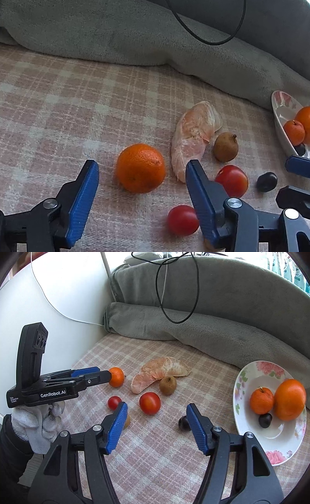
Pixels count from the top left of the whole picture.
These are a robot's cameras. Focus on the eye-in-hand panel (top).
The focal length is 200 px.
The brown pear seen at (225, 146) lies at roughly 19.1 centimeters from the camera.
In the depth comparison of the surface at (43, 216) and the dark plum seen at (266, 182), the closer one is the surface at (43, 216).
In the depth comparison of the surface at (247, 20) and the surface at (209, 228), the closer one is the surface at (209, 228).
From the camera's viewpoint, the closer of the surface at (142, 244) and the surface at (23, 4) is the surface at (142, 244).
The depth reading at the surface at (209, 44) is 20.7 centimeters.
